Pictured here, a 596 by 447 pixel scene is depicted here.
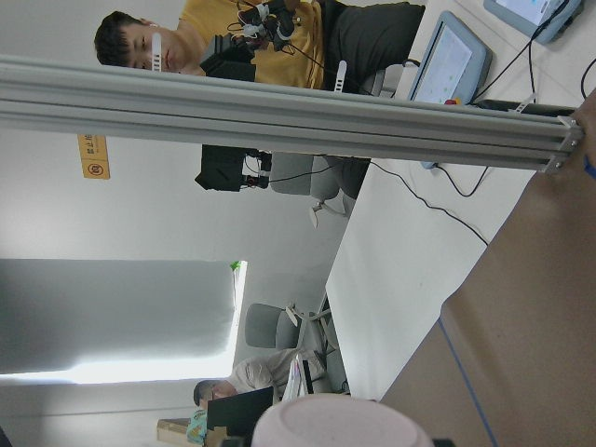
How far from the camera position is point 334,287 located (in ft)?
5.635

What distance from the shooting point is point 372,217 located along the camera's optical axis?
1383mm

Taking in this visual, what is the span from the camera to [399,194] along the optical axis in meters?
1.209

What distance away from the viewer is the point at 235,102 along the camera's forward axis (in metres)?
0.420

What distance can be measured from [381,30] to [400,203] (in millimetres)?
516

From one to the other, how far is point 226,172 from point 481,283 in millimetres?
789

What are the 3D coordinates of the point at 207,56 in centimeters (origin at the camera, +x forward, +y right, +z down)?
(102.8, -21.9, -39.6)

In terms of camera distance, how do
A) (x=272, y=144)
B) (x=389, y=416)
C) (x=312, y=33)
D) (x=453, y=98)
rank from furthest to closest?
(x=312, y=33), (x=453, y=98), (x=272, y=144), (x=389, y=416)

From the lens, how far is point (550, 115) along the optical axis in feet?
1.921

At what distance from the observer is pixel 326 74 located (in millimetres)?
1501

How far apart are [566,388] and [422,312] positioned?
535 mm

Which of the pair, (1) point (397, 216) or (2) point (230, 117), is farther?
(1) point (397, 216)

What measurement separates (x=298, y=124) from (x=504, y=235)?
1.281 feet

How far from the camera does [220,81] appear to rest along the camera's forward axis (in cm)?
42.4

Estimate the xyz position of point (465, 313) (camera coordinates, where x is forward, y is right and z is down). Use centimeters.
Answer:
(73.4, 28.3, 15.6)

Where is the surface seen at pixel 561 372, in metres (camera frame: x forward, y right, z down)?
(0.545, 0.333, 0.191)

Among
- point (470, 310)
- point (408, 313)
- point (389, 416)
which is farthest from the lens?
point (408, 313)

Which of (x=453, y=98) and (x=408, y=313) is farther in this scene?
(x=408, y=313)

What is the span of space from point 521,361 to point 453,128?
14.16 inches

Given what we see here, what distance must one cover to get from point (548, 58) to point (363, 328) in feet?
3.174

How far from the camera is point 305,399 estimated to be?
0.494ft

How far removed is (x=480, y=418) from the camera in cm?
69.3

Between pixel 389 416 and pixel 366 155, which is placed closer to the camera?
pixel 389 416
